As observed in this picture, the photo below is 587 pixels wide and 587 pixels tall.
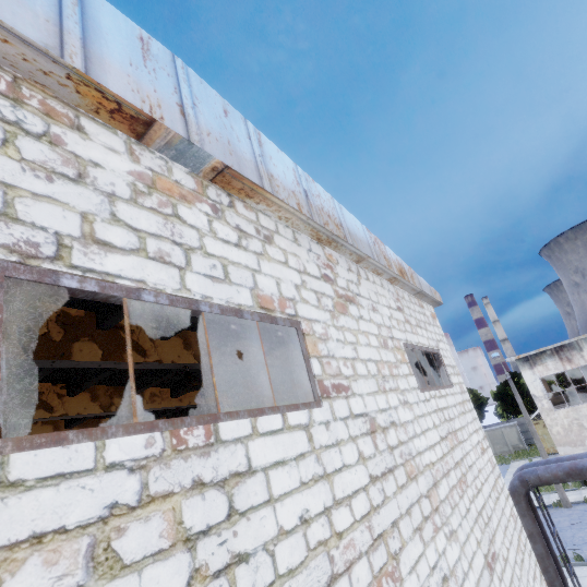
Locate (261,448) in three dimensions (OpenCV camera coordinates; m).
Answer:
(-0.26, 1.30, 2.85)

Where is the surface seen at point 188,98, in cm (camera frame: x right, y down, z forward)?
(-108, -201, 383)

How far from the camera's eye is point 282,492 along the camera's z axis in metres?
2.81

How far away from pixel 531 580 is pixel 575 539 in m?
14.6

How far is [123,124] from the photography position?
3.21 meters

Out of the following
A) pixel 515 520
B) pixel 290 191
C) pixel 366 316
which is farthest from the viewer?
pixel 515 520

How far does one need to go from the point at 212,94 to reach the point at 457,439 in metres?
7.62

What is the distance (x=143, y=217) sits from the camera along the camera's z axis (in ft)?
9.87

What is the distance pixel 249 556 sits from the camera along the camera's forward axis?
7.65 ft

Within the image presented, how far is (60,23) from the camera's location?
2.83m

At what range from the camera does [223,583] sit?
212cm

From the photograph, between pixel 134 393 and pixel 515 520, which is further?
pixel 134 393

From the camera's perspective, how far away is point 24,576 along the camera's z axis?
59.5 inches

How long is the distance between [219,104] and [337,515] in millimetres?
4707

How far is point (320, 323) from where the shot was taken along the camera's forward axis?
459 centimetres

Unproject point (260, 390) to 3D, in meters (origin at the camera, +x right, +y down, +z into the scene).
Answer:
(-1.33, 3.99, 14.16)

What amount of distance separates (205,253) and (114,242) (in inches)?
35.0

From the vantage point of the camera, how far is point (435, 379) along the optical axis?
9.65 m

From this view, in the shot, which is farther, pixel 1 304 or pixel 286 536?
pixel 286 536

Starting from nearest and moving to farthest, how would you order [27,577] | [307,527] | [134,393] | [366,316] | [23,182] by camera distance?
1. [27,577]
2. [23,182]
3. [307,527]
4. [366,316]
5. [134,393]

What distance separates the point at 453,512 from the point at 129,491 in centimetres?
546

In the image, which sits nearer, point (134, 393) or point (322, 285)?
point (322, 285)

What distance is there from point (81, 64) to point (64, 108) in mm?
342
